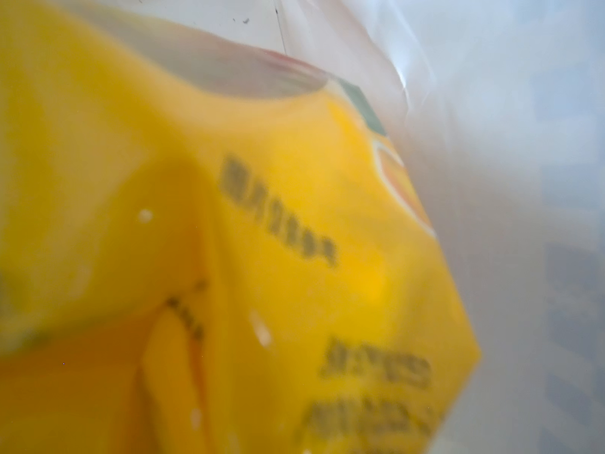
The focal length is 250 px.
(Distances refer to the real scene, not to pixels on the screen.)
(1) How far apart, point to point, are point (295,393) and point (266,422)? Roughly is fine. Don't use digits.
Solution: nineteen millimetres
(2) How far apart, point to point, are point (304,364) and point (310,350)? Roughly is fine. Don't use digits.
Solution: three millimetres
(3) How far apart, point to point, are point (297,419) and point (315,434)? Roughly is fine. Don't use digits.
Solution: eighteen millimetres
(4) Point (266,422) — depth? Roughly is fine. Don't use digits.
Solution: sixty millimetres
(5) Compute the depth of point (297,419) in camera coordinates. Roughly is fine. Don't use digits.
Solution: forty-eight millimetres
